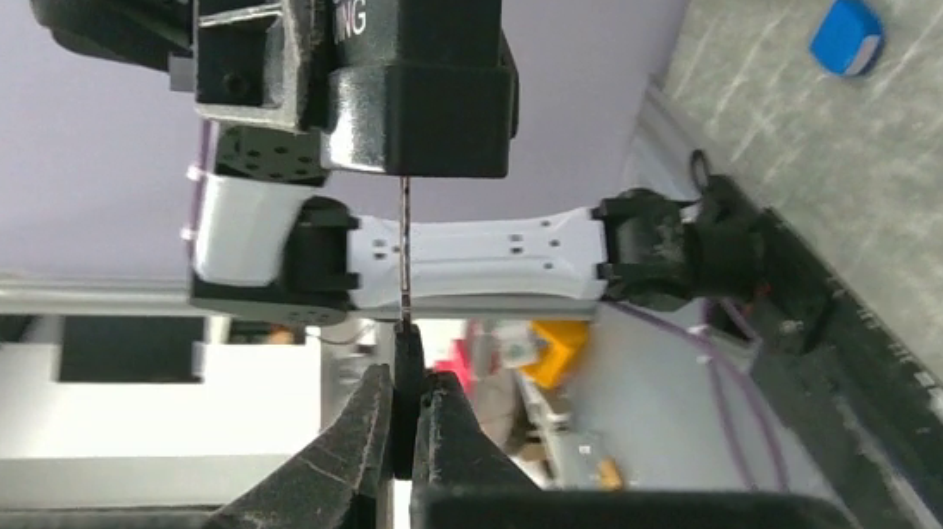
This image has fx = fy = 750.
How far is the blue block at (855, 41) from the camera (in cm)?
52.0
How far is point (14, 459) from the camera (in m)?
3.287
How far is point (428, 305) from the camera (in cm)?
90.9
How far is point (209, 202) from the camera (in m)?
0.454
